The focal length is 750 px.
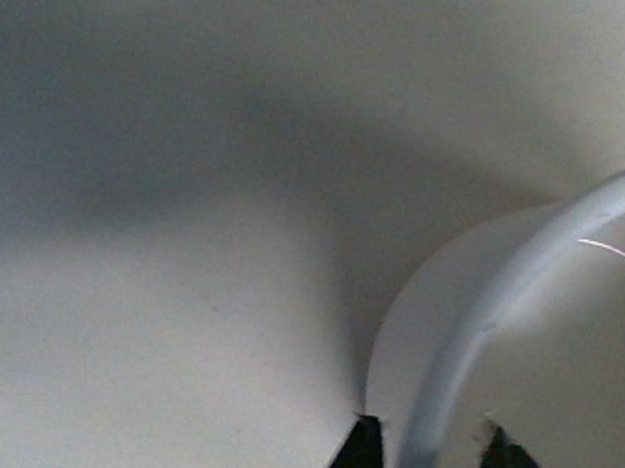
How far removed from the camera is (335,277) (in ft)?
0.50

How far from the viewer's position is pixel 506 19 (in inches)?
6.17

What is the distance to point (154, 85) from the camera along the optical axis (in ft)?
0.51

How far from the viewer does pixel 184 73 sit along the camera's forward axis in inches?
6.07

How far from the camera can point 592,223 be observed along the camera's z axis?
8.0 cm

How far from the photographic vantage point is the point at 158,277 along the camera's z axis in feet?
0.50

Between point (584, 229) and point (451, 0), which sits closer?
point (584, 229)

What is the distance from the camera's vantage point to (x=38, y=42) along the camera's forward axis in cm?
15.4

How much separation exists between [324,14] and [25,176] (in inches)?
2.69

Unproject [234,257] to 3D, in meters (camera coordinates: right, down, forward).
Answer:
(-0.016, 0.005, 0.153)

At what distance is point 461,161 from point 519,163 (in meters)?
0.01

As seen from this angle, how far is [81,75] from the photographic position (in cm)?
15.4

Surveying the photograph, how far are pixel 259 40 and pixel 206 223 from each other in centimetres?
3.9

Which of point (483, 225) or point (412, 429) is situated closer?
point (412, 429)

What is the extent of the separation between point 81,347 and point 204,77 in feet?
0.20

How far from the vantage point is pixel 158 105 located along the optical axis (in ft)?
0.51

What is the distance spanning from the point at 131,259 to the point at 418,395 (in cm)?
8.7

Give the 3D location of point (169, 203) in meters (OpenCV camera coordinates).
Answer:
(-0.029, -0.006, 0.153)

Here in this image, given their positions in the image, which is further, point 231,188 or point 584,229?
point 231,188

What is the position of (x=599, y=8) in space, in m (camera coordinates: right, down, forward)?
(0.061, -0.048, 0.158)
